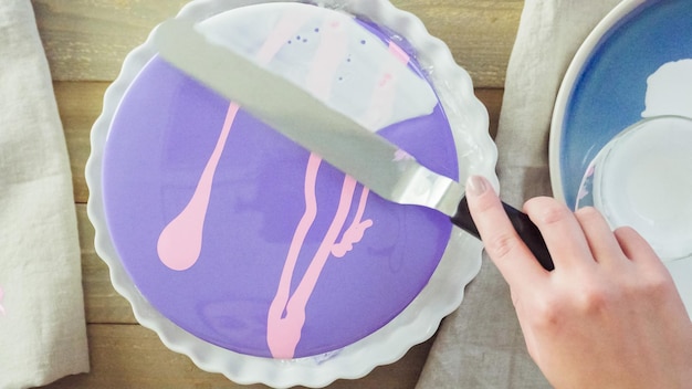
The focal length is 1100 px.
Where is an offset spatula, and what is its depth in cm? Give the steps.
Pixel: (325, 132)
Endpoints: (156, 32), (551, 261)
Apparent span = √((551 − 156)² + (261 − 32)²) = 457 px
True span ≈ 28.5 cm
Distance = focal length × true span ÷ apparent span = 1100 × 28.5 ÷ 457 = 68.6 cm
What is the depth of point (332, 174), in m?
0.699
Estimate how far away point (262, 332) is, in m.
0.710
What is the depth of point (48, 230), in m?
0.789
